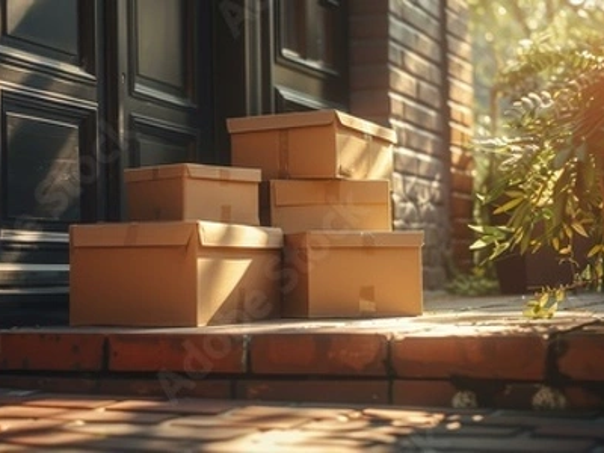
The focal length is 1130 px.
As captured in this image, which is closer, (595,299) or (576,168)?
(576,168)

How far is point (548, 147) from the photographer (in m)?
2.52

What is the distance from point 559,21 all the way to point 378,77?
243 inches

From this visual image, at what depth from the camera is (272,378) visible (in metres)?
2.45

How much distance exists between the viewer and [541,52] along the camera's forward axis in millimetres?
6656

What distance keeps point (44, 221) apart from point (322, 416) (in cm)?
133

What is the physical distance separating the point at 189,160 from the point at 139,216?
2.49 feet

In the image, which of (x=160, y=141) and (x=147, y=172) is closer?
(x=147, y=172)

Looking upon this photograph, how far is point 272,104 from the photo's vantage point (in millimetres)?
4167

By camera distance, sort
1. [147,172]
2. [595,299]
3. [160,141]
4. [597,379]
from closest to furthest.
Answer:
[597,379] → [147,172] → [160,141] → [595,299]

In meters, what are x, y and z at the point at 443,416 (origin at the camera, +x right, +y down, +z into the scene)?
(0.27, 0.36, 2.17)

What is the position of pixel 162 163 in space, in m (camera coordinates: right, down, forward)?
(-0.46, -0.21, 3.73)

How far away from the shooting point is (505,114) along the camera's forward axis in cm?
257

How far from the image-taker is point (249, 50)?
159 inches

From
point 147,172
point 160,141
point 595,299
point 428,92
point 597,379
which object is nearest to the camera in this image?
point 597,379

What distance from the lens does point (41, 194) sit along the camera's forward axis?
3.18m

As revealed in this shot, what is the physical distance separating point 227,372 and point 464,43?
151 inches

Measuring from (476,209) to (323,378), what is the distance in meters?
3.83

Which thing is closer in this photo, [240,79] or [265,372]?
[265,372]

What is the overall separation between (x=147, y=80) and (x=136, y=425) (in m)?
1.85

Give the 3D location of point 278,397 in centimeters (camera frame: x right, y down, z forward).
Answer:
(-5, 37, 244)

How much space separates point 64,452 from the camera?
179cm

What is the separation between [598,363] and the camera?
2.18 meters
